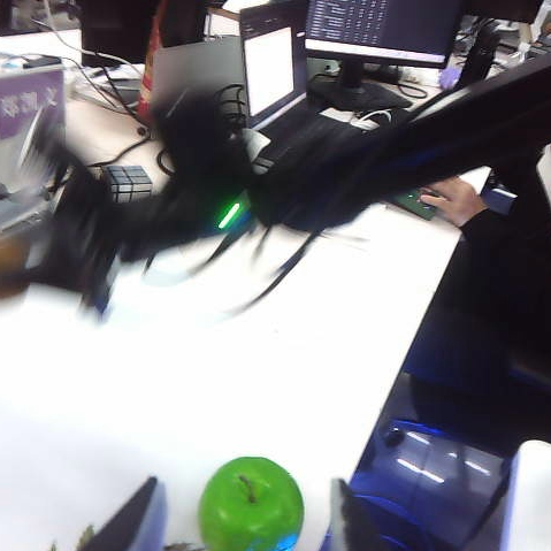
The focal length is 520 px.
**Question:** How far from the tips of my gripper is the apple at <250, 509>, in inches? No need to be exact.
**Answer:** 12 inches

